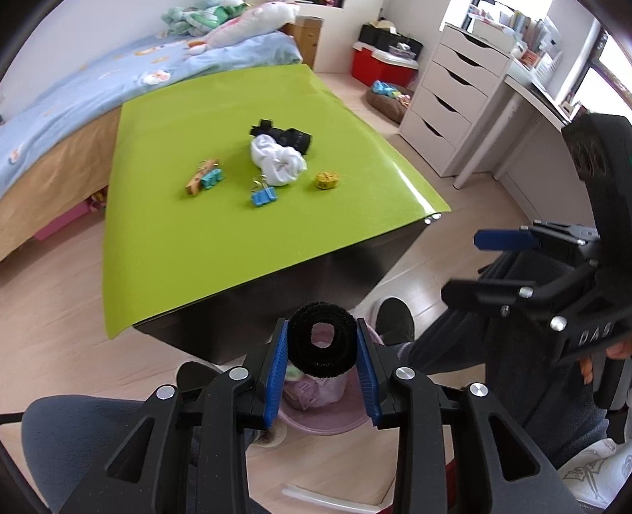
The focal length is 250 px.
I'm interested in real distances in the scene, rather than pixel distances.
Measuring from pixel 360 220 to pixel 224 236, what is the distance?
15.2cm

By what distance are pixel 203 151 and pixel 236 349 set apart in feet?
1.206

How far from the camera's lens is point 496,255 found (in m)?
0.836

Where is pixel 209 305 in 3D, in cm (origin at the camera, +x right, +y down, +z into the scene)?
(-10.6, 4.7, 22.6)

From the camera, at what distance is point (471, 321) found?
0.855ft

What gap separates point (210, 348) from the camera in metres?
0.368

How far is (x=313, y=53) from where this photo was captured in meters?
0.540

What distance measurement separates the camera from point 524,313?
76 millimetres

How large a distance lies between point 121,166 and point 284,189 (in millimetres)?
273

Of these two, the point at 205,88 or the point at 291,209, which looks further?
the point at 205,88

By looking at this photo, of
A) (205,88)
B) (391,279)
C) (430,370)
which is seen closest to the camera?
(430,370)

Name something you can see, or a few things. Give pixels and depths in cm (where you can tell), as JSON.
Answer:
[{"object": "pink trash bin", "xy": [318, 420], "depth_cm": 36.8}, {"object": "red box", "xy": [382, 67], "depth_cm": 123.8}, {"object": "bed", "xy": [77, 95]}, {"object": "black fuzzy ring", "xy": [322, 341]}]

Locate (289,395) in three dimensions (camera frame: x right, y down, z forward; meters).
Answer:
(-0.057, 0.291, 0.461)

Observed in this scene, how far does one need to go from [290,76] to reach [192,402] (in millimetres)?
647

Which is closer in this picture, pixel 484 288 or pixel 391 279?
pixel 484 288

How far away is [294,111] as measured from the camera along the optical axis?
0.389 metres

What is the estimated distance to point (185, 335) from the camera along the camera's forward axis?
264 millimetres

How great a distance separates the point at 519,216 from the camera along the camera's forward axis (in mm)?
1034
